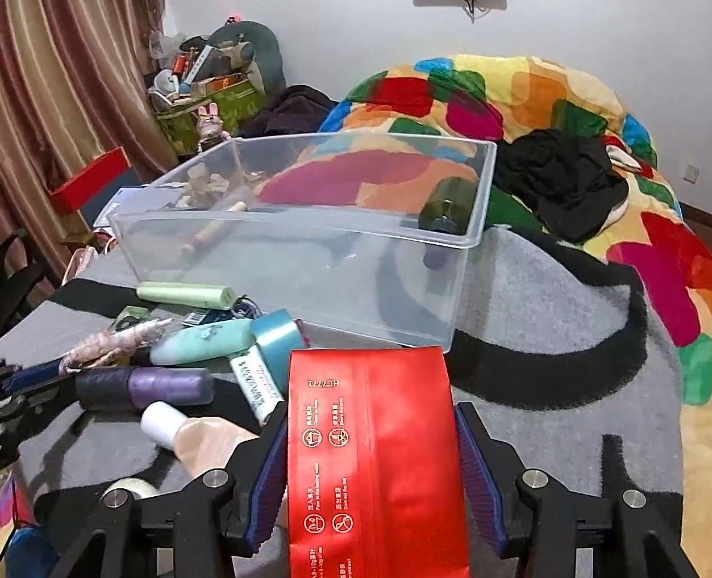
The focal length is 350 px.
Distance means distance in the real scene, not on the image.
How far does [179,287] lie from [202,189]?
4.87 inches

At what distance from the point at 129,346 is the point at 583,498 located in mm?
226

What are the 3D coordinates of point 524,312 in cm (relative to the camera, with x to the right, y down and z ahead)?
(10.2, 1.3, 19.5)

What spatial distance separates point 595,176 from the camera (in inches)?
20.21

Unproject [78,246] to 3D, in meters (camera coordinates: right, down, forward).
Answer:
(-0.921, -0.170, 0.892)

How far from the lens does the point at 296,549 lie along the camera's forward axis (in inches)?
2.89

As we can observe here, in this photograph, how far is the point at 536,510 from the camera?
0.058m

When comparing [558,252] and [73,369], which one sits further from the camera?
[558,252]

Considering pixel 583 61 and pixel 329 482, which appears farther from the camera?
pixel 583 61

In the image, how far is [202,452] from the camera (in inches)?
5.15

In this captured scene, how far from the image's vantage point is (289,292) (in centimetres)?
19.4

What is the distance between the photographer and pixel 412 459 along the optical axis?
0.306 feet

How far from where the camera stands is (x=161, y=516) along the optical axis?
0.059 metres

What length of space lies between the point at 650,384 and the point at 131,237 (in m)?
0.350

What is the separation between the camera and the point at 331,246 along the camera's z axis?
15.9cm

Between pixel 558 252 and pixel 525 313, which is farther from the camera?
pixel 558 252
